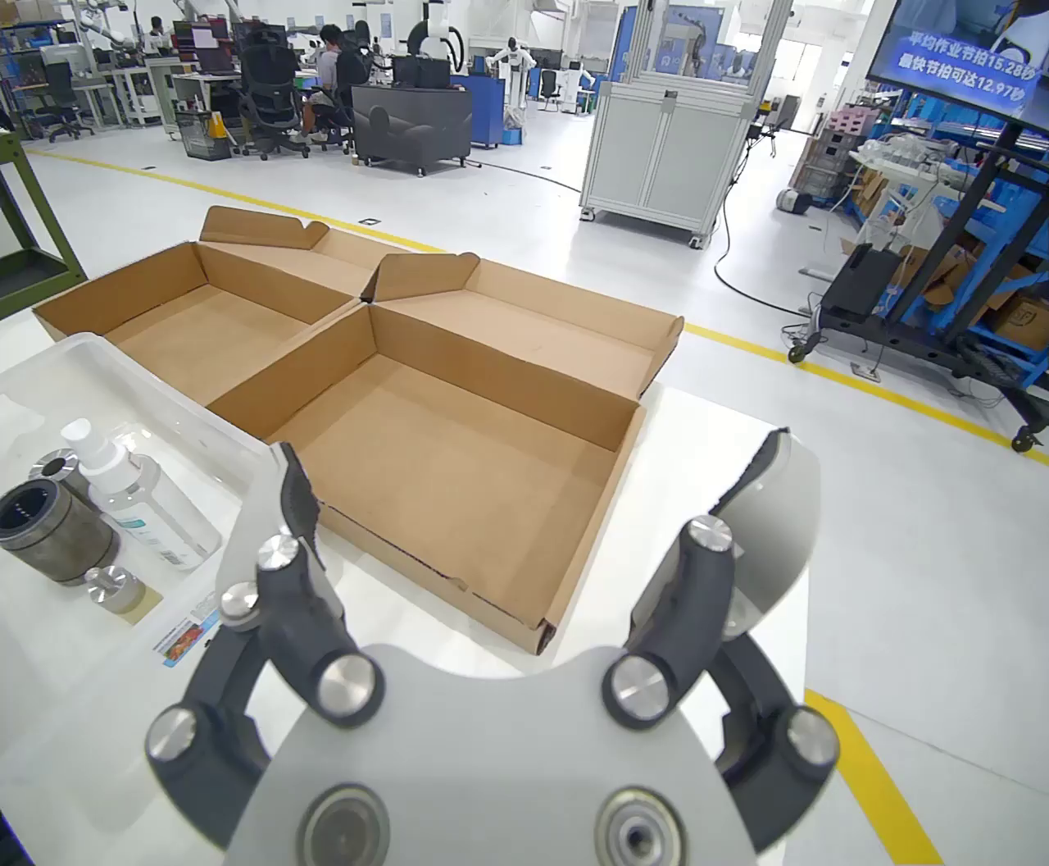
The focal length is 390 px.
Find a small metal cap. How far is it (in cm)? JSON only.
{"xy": [114, 589], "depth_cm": 23.7}
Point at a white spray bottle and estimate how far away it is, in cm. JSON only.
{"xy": [141, 499], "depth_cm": 23.4}
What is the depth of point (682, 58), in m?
1.958
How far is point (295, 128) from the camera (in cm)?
355.9
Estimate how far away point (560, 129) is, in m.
5.052
